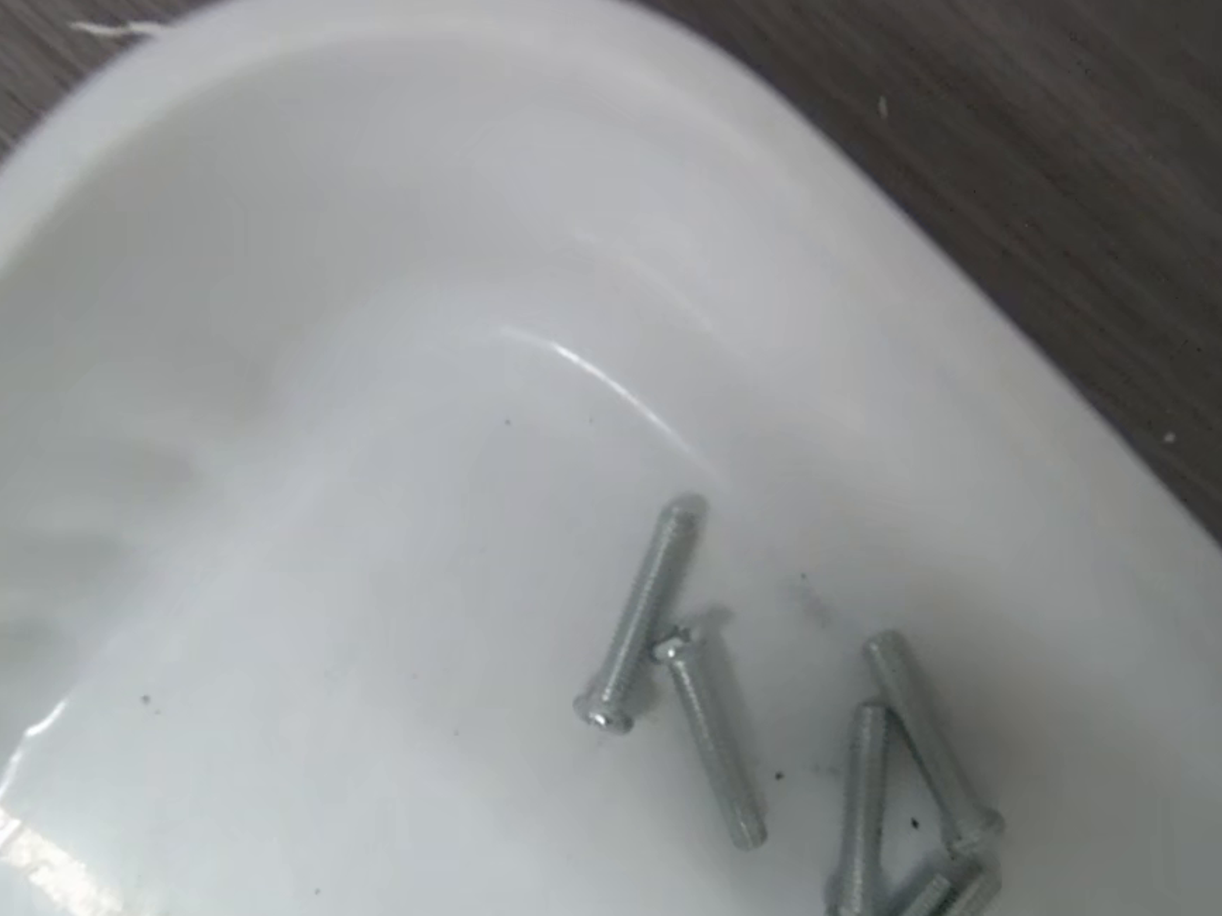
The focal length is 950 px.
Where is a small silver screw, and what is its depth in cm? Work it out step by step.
Location: (606, 698)
Opposite edges: (599, 726), (678, 497)
Size in the image = √((678 - 599)² + (726 - 497)²) = 242 px
True size ≈ 3.5 cm
Depth = focal length · true size / size in the image = 950 · 3.5 / 242 = 13.7 cm
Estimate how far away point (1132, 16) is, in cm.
14.5
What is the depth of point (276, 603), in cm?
14.3
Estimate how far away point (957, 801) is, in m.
0.147
